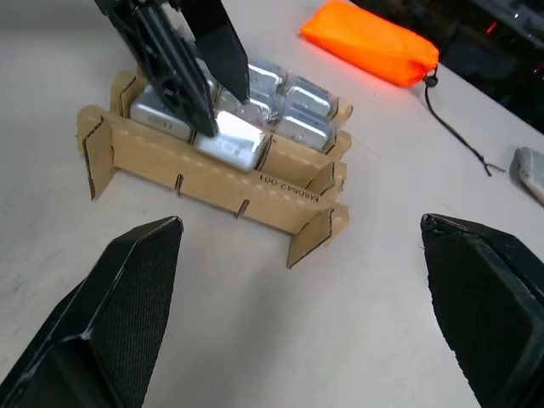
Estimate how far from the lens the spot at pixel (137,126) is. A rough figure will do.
Around 8 in.

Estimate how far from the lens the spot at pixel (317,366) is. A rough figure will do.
Around 8 in.

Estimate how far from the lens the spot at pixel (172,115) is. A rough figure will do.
Around 8 in.

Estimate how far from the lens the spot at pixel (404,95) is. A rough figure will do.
Around 19 in.

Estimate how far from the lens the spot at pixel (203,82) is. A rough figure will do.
Around 7 in.

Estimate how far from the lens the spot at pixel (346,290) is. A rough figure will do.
Around 10 in.

